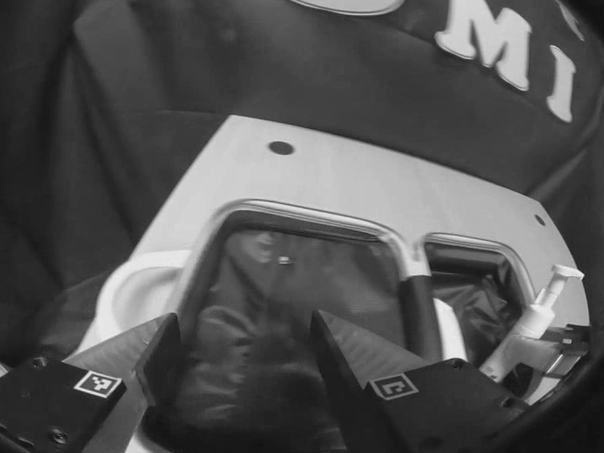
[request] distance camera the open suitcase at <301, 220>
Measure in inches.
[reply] 12.0
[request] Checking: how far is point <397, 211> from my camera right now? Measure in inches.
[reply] 18.3
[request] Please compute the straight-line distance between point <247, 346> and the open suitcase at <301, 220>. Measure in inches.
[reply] 6.5
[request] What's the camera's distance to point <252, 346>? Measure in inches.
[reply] 8.3
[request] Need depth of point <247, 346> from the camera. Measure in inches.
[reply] 8.2
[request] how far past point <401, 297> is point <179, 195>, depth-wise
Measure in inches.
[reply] 4.1
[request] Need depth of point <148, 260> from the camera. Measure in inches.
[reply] 9.0
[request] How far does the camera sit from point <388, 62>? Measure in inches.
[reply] 17.7
